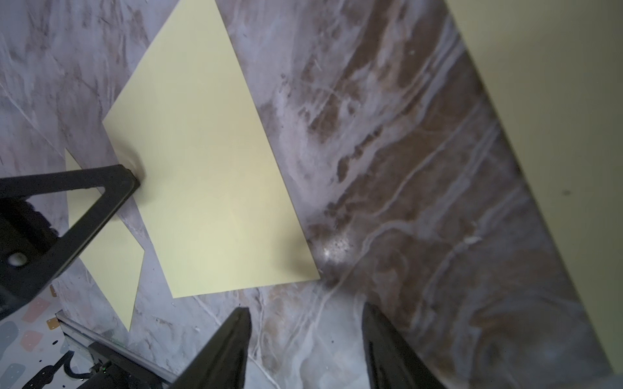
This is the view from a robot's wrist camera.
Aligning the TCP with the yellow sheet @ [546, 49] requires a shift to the right.
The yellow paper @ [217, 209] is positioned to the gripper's left.
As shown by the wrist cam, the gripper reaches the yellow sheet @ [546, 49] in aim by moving up.
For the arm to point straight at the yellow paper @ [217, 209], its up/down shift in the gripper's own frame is 0.02 m up.
